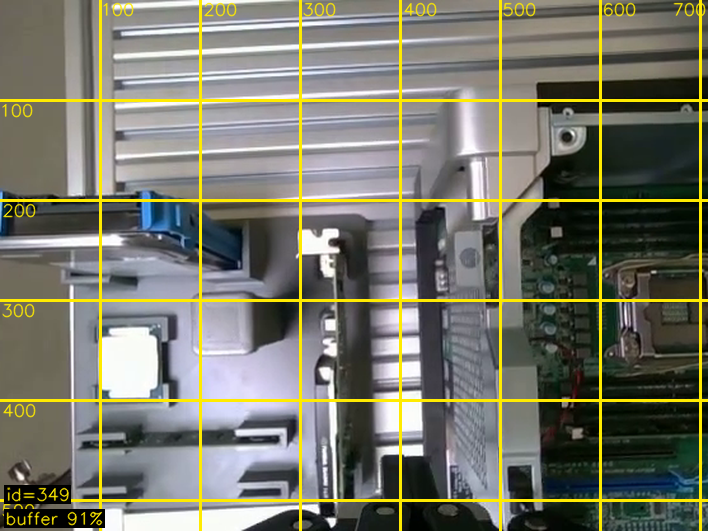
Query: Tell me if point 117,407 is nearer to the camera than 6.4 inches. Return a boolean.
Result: false
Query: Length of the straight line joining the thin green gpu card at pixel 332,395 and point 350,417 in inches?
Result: about 2.0 inches
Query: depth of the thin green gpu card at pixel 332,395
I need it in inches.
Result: about 11.1 inches
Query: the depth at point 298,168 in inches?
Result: about 15.1 inches
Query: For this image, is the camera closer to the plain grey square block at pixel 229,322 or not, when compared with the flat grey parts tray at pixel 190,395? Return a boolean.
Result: true
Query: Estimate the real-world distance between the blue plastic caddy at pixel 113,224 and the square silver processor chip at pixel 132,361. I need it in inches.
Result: about 6.4 inches
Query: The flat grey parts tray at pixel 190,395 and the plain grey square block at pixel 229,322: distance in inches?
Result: about 6.5 inches
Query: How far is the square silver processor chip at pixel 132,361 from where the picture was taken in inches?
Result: about 13.8 inches
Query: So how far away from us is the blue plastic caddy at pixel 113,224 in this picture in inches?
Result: about 8.8 inches
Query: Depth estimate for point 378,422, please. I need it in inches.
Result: about 14.3 inches
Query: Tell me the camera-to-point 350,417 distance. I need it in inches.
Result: about 12.8 inches
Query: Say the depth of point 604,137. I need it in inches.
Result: about 9.0 inches
